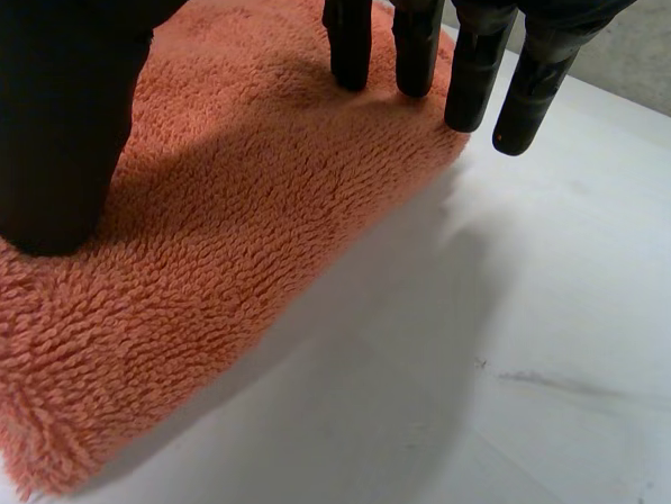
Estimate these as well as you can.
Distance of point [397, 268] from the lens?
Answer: 16.3 cm
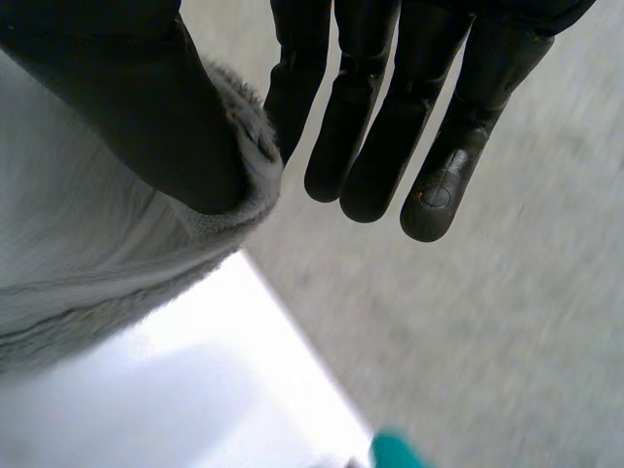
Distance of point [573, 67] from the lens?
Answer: 58.6 cm
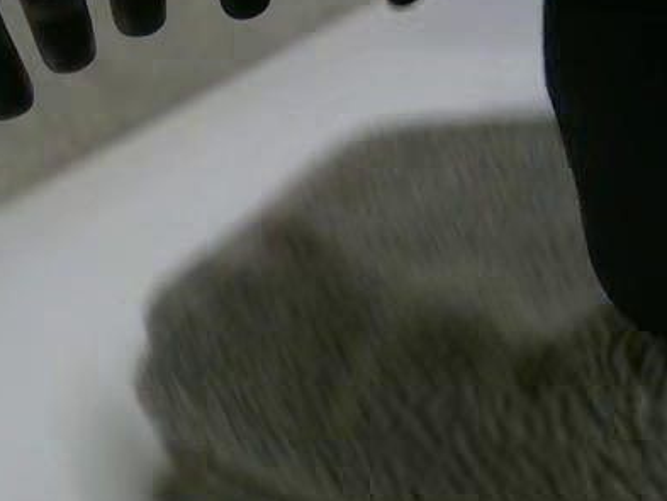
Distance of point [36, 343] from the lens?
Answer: 34.3 cm
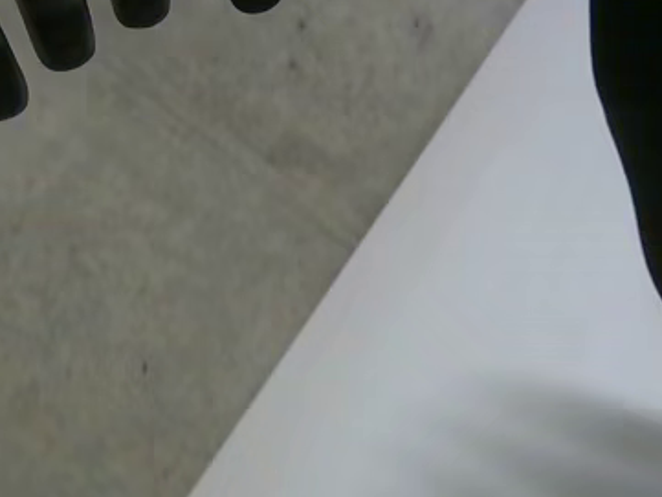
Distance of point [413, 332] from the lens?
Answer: 45.6 cm
